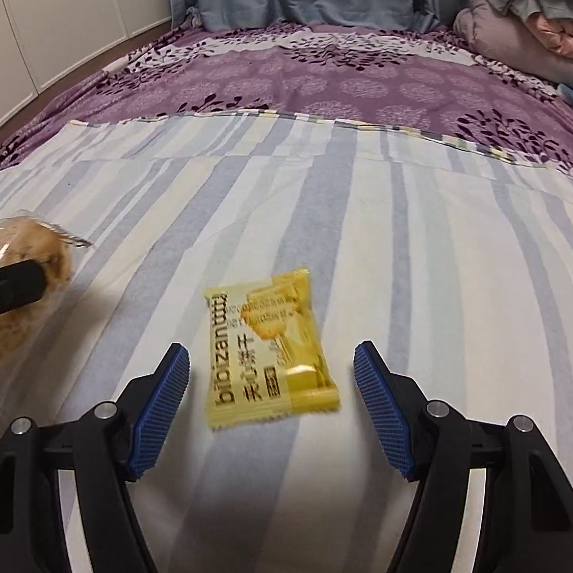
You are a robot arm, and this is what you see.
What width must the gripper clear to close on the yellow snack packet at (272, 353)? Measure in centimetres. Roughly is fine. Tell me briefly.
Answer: Just about 5 cm.
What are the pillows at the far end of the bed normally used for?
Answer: They are used to support a person's head while resting or sleeping.
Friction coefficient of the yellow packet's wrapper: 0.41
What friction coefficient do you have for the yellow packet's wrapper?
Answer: The wrapper's friction coefficient is 0.41.
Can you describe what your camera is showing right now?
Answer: My open gripper is over a bed, with a small packet between its two jaws and more bedding and pillows farther back.
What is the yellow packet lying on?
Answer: It is lying on the striped sheet.
